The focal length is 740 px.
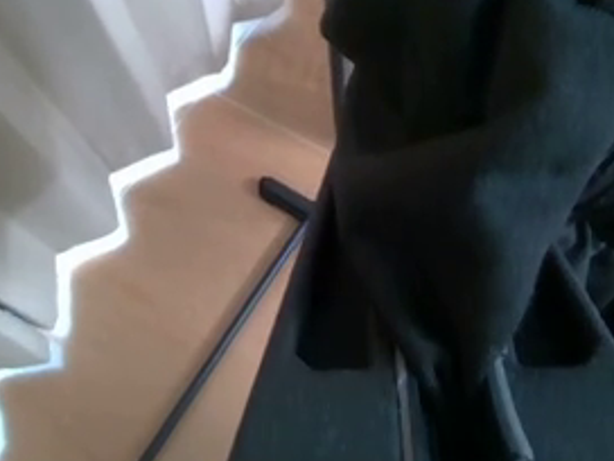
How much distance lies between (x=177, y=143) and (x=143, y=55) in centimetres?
26.7

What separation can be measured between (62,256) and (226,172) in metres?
0.353

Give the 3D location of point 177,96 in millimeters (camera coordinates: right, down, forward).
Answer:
(-262, -274, 1490)

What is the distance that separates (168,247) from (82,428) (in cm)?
35.7

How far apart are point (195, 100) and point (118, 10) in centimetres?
39.4

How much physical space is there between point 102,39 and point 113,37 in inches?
1.17

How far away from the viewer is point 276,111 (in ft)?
5.079

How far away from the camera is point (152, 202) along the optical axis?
150.2 cm

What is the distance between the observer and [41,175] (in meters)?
1.230

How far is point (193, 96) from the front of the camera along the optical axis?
1.544 metres

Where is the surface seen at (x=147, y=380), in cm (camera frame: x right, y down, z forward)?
(-28.4, 26.7, 136.1)

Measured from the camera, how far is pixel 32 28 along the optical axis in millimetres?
1070

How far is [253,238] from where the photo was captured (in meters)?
1.443

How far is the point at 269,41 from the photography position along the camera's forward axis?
1.622 meters

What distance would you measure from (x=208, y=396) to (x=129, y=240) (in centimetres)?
35.4

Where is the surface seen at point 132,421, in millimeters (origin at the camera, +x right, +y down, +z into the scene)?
(-305, 332, 1336)

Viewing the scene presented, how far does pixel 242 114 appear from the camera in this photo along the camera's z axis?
1555 mm

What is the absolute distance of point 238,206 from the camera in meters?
1.474
